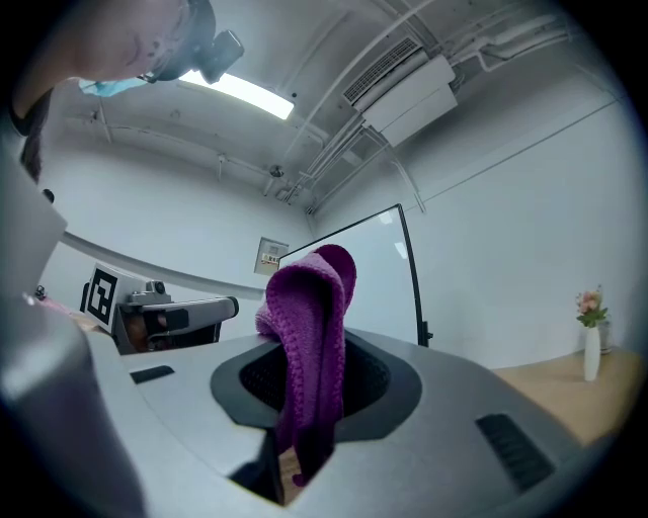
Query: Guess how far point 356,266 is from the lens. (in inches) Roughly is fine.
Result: about 33 inches
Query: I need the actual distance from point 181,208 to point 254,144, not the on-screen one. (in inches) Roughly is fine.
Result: about 53 inches
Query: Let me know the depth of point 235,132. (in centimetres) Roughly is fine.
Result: about 160 centimetres
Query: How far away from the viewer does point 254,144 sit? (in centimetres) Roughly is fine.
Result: about 181 centimetres
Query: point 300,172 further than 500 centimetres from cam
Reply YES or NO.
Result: NO
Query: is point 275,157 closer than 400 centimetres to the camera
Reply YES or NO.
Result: YES
